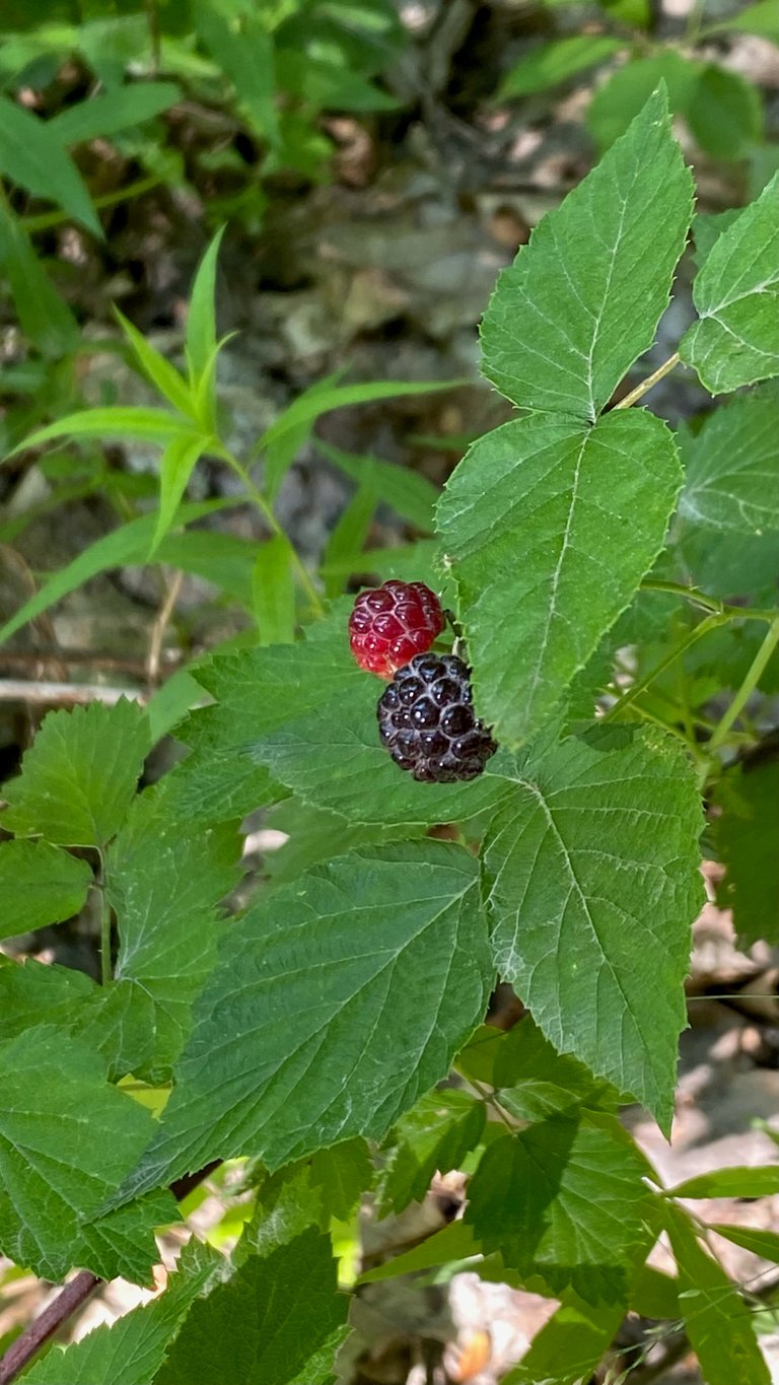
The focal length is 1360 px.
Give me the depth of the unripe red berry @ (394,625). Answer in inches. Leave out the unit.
5.2
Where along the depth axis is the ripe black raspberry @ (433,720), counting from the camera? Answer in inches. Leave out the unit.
4.8
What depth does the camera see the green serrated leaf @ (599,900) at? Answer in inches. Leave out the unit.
4.8
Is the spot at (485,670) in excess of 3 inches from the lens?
Yes.
